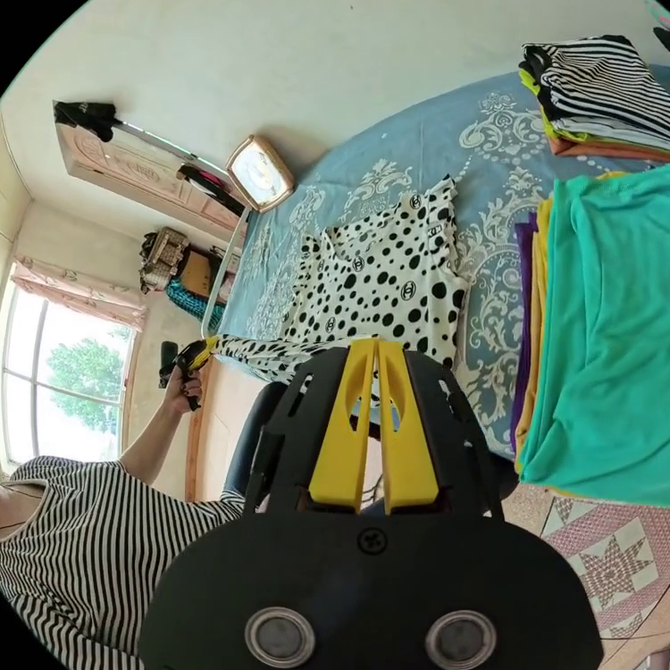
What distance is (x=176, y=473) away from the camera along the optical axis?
3377mm

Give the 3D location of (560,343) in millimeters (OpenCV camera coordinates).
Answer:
(244, 6, 202)

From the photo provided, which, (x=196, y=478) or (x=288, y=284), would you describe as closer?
(x=288, y=284)

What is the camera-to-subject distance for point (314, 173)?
3.828ft

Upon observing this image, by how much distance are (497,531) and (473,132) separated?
2.802 ft

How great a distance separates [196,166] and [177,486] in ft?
14.630

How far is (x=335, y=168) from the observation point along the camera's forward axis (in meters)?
1.017

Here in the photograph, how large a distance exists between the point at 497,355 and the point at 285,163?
151.2cm

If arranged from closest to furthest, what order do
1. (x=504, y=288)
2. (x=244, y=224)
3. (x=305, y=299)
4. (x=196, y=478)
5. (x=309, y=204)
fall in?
(x=504, y=288) < (x=305, y=299) < (x=309, y=204) < (x=244, y=224) < (x=196, y=478)

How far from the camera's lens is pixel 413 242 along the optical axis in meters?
0.560

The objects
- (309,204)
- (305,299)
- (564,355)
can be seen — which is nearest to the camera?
(564,355)

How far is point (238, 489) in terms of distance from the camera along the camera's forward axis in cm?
60.4

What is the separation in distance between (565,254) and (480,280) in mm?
199

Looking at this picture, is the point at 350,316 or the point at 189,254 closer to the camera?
the point at 350,316

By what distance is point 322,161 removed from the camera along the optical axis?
1148 mm

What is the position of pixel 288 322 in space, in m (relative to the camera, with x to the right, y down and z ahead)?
(-0.156, -0.042, 0.851)

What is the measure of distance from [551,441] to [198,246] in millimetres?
3576

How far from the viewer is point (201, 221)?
7.978 ft

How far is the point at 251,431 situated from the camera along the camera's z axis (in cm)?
72.4

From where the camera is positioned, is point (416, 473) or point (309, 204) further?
point (309, 204)

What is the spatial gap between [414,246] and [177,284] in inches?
118.73

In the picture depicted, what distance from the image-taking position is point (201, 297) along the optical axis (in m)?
3.021

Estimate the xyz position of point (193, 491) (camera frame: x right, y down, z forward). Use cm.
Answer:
(-253.6, 258.4, 346.8)
